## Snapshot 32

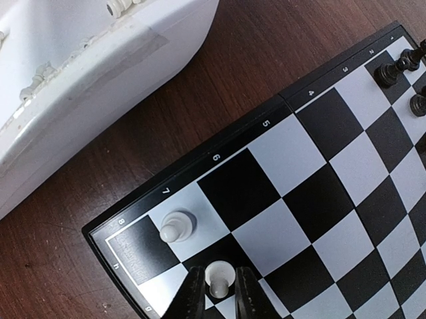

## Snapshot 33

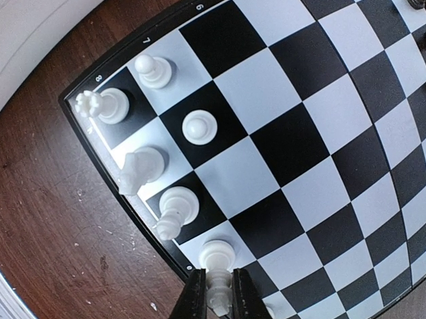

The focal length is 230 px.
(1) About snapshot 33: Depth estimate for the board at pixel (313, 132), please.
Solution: 10.7 cm
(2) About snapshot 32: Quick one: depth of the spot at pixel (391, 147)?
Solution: 11.1 cm
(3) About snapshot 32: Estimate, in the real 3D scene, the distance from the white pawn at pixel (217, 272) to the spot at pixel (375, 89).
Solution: 14.3 cm
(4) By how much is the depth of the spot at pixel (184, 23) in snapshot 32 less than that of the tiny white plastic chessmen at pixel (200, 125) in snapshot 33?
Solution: 3.6 cm
